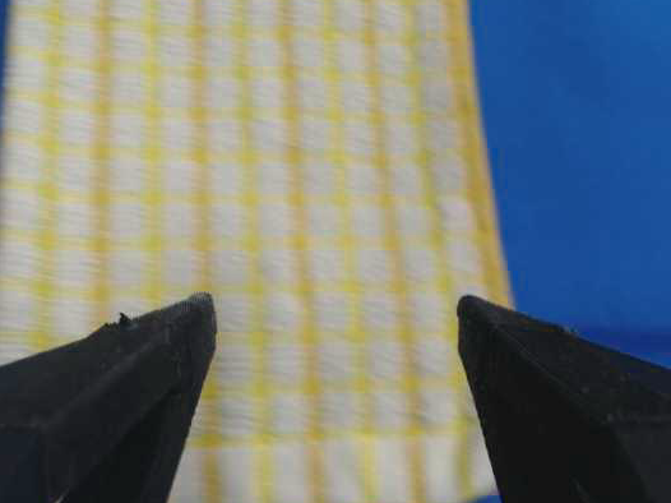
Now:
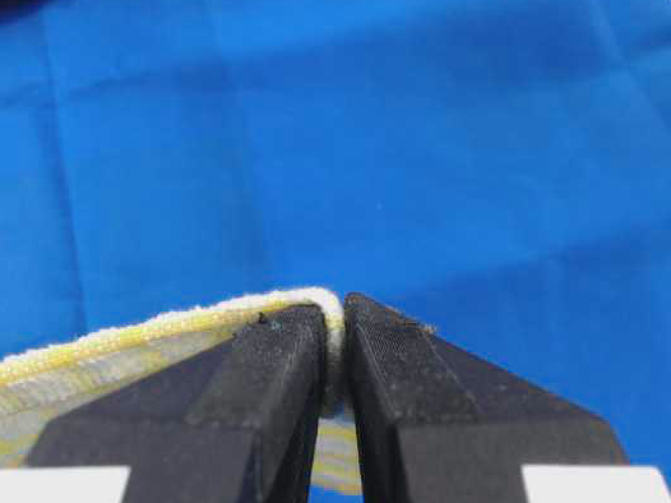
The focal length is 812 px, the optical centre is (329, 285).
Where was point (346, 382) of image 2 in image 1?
on the gripper
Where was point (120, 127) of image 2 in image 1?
out of view
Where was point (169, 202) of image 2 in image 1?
out of view
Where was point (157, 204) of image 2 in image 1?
out of view
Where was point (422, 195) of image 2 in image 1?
out of view
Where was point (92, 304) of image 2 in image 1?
out of view
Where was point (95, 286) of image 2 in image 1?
out of view
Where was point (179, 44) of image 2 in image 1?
out of view
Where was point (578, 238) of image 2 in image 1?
out of view
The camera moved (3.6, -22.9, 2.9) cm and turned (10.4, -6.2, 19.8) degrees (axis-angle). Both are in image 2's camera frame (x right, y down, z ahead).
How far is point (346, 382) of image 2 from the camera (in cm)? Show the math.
Same point in image 1: it moves with the camera, so can't triangulate
Estimated depth ≈ 15.1 cm
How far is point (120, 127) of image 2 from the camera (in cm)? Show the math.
Same point in image 1: out of view, so can't triangulate
Estimated depth ≈ 37.3 cm
